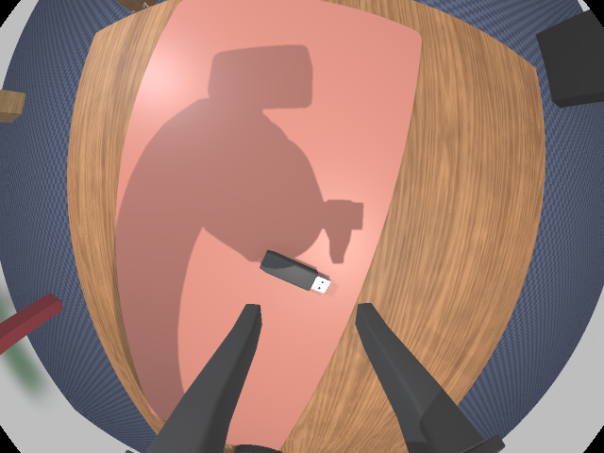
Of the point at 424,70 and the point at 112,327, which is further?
the point at 112,327

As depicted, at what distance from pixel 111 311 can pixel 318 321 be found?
251mm

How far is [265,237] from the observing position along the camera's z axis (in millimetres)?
167

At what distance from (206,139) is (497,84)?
0.28 m

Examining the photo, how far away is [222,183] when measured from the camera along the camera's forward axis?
6.26 inches

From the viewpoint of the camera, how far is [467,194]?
0.519 ft

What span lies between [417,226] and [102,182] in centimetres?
29.8

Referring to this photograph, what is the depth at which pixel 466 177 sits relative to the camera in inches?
6.11

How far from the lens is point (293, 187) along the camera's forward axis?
159mm

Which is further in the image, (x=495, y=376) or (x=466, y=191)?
(x=495, y=376)

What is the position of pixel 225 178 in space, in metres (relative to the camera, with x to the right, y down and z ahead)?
(-0.057, -0.035, 0.158)

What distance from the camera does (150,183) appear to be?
0.16 m

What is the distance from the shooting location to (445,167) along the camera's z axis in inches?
6.08

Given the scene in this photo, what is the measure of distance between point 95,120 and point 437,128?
33.0 centimetres

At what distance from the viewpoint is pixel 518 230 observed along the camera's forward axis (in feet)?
0.54

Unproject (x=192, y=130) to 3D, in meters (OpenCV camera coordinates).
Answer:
(-0.086, -0.075, 0.151)

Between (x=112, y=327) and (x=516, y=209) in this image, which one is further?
(x=112, y=327)
